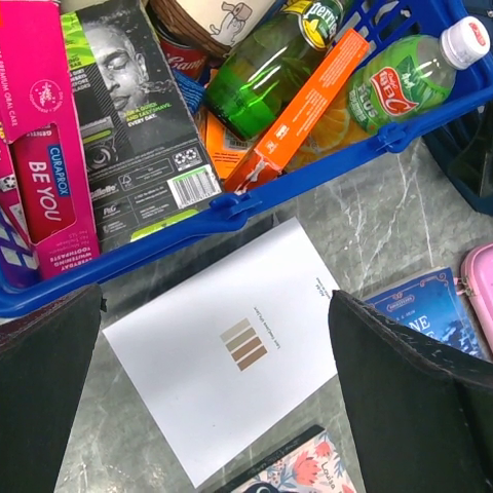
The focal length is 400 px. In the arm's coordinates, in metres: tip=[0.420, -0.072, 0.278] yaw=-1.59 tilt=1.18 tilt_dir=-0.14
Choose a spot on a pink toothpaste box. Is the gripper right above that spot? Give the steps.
Pink toothpaste box: at (20, 31)
Spot straight below the gripper: (154, 335)
Gap right in the image: about -0.088 m
Gap up in the image: about 0.119 m
Image right, in the arm's axes = (cos(yaw), sin(yaw)) = (cos(-1.59), sin(-1.59)) = (-0.019, -1.000)
Image up, in the arm's axes = (-sin(yaw), cos(yaw)) = (1.000, -0.019)
Move = gap right * image right + gap up * image up = -0.088 * (-0.019, -1.000) + 0.119 * (1.000, -0.019) = (0.121, 0.086) m
Goal = tip + move = (0.420, -0.072) + (0.121, 0.086) = (0.541, 0.014) m
Length of the move = sqrt(0.121^2 + 0.086^2) = 0.148 m
Lined up (within 0.02 m)? 0.148 >= 0.02, so no
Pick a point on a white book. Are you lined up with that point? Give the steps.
White book: at (227, 351)
Spot straight below the gripper: (154, 335)
Gap right in the image: about 0.067 m
Gap up in the image: about -0.013 m
Image right, in the arm's axes = (cos(yaw), sin(yaw)) = (cos(-1.59), sin(-1.59)) = (-0.019, -1.000)
Image up, in the arm's axes = (-sin(yaw), cos(yaw)) = (1.000, -0.019)
Move = gap right * image right + gap up * image up = 0.067 * (-0.019, -1.000) + (-0.013) * (1.000, -0.019) = (-0.014, -0.067) m
Goal = tip + move = (0.420, -0.072) + (-0.014, -0.067) = (0.406, -0.139) m
Length of the move = sqrt((-0.014)^2 + (-0.067)^2) = 0.068 m
Lined up (within 0.02 m)? 0.068 >= 0.02, so no
